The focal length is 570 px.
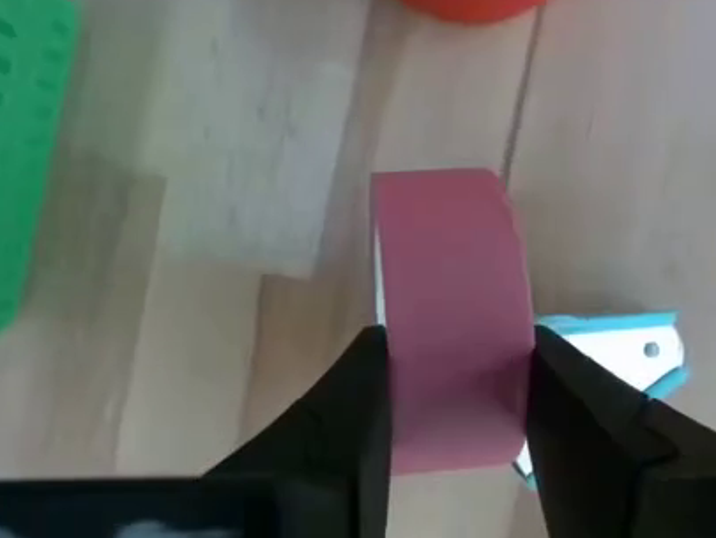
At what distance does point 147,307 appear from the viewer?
0.186m

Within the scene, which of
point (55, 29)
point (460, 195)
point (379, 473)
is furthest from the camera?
point (55, 29)

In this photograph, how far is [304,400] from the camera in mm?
76

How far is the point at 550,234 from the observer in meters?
0.171

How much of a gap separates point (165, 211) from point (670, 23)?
15.9cm

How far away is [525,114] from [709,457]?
126 mm

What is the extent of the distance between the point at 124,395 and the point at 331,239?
8.4cm

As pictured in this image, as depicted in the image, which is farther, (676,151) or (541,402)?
(676,151)

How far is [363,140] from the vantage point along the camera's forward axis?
17.1 centimetres

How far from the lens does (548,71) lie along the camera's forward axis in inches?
6.42

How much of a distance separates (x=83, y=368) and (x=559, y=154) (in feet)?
0.534

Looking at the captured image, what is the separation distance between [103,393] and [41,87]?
9.4 centimetres

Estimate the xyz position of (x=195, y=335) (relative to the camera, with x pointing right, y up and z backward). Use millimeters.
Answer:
(-50, -21, -186)

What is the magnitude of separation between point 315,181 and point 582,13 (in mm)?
92

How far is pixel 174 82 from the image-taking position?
173 millimetres

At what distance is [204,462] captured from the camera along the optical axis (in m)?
0.193

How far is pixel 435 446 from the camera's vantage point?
0.317 ft

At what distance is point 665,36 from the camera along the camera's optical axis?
0.158 m

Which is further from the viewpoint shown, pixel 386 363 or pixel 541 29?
pixel 541 29

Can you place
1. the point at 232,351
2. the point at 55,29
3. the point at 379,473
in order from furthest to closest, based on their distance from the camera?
the point at 232,351, the point at 55,29, the point at 379,473

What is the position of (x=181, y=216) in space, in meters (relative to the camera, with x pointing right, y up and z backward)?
(-0.053, 0.016, -0.180)

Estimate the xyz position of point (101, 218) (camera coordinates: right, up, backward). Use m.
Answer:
(-0.077, 0.015, -0.182)

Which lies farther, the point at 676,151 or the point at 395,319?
the point at 676,151
